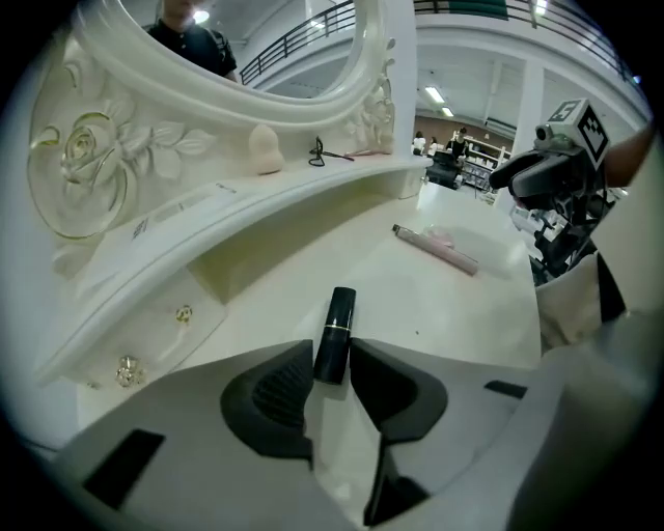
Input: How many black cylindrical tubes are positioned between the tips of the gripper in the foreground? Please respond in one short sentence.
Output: There is one black cylindrical tube between the gripper tips.
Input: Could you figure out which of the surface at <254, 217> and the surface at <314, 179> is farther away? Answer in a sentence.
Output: In terms of distance to the camera, between the surface at <254, 217> and the surface at <314, 179> the larger belongs to the surface at <314, 179>.
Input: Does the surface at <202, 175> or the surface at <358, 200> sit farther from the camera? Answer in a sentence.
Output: Between the surface at <202, 175> and the surface at <358, 200>, the one lying at greater depth is the surface at <358, 200>.
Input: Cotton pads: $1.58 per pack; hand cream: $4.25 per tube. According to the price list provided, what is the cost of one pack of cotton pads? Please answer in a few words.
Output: $1.58 per pack
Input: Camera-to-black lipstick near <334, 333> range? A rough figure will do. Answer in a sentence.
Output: The black lipstick near <334, 333> appears at a camera distance of 5 inches.
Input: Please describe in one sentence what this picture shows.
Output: The picture shows a gripper reaching towards small cosmetic items on a white dressing table inside a large room.
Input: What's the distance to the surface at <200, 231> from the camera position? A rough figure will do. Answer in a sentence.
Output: Measured from the camera, the surface at <200, 231> is 3 inches away.
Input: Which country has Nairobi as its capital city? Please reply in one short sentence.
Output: Nairobi is the capital city of Kenya.
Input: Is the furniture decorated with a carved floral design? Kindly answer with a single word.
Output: Yes
